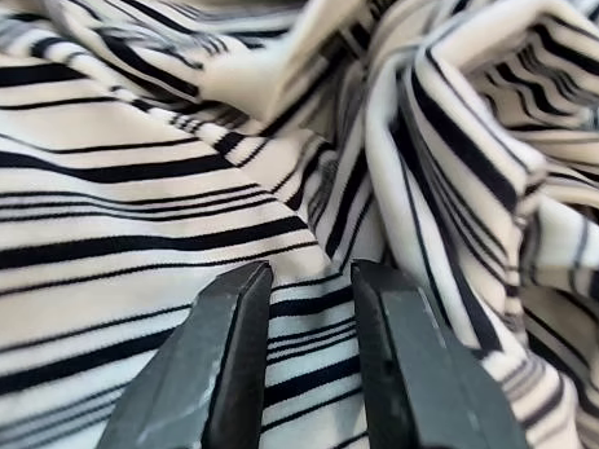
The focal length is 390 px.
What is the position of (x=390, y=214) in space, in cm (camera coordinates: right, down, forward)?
(2.2, -0.2, 9.5)

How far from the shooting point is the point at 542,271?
0.110 m

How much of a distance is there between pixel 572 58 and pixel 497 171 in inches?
1.45

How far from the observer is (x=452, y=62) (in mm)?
93

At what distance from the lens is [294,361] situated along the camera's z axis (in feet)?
0.310

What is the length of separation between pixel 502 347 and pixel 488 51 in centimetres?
7.1

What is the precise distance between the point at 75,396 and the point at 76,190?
45 mm

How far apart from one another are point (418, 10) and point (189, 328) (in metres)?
0.109

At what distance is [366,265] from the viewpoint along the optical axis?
0.092 m

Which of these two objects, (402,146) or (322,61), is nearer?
(402,146)

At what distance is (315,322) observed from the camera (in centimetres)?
10.2

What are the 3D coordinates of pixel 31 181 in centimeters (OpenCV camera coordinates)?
(-5.9, -0.9, 9.0)

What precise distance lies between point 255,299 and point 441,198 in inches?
1.91

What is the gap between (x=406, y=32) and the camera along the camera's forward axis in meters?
0.117

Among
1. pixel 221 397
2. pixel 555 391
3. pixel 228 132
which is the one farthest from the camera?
pixel 228 132

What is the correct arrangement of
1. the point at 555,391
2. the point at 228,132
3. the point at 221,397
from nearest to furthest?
the point at 221,397 → the point at 555,391 → the point at 228,132

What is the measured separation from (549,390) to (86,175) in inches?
4.68

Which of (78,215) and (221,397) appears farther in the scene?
(78,215)

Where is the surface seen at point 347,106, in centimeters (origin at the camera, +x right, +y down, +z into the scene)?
(1.6, -3.8, 12.8)

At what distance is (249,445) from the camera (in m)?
0.069

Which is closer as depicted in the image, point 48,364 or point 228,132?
point 48,364

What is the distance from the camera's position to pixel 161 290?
0.301 ft

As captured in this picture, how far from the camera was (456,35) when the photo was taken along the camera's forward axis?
0.094 meters
